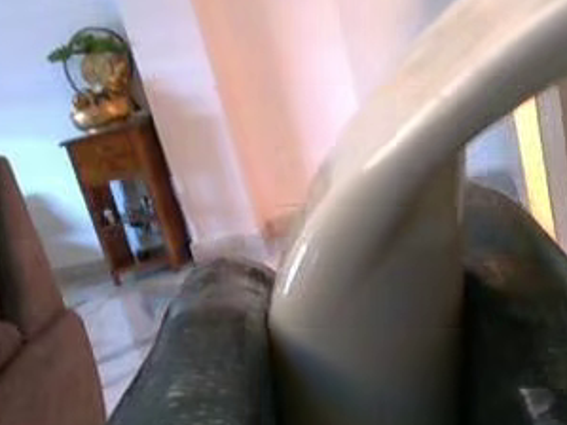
1. What is the depth value of the surface at <306, 329> in m? Number only.
0.069
2. distance camera the surface at <406, 262>
I need it in m. Number only.
0.066
3. Estimate depth: the surface at <402, 310>. I need it in m. Number only.
0.067
